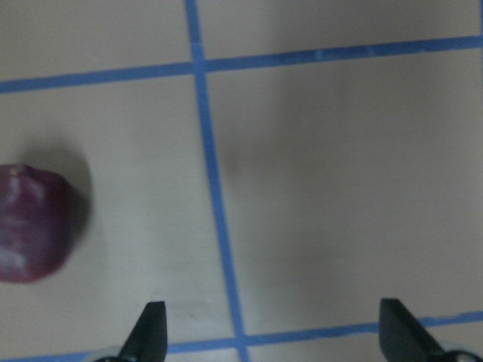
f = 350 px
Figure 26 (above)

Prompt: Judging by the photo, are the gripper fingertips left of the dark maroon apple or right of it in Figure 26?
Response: right

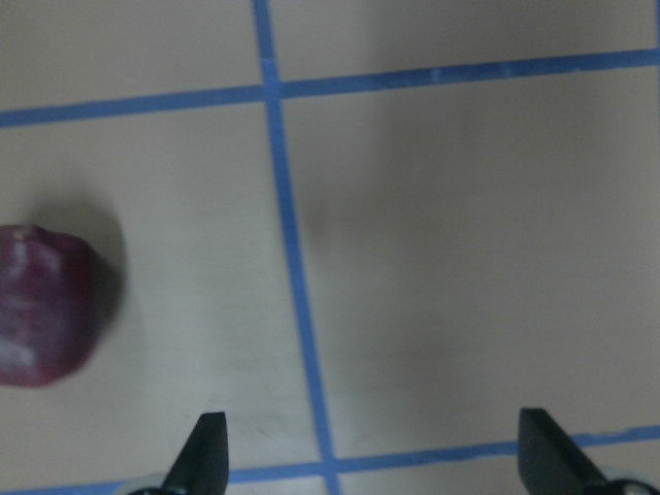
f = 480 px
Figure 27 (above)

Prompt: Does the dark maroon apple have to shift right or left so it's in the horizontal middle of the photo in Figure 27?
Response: right

